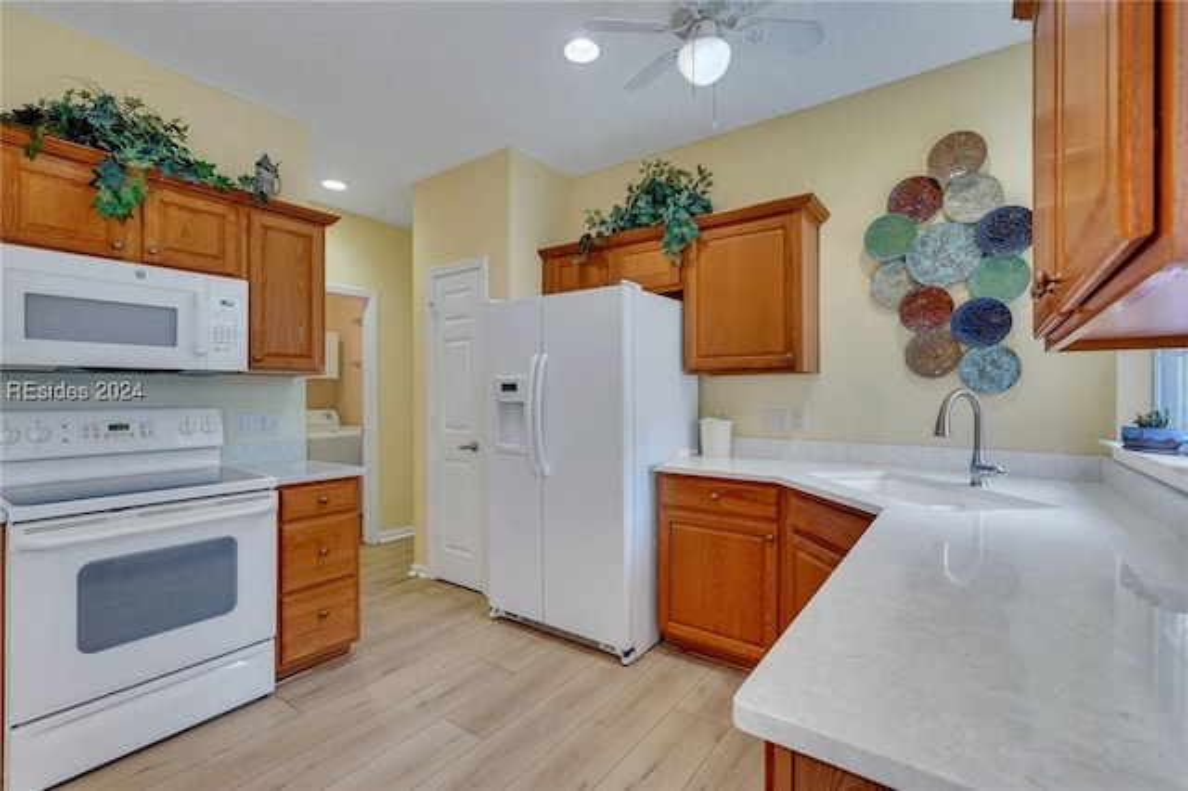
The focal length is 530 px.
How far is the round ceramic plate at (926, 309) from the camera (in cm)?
252.1
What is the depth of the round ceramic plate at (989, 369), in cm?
237.9
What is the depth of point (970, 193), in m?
2.42
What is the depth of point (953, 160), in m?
2.46
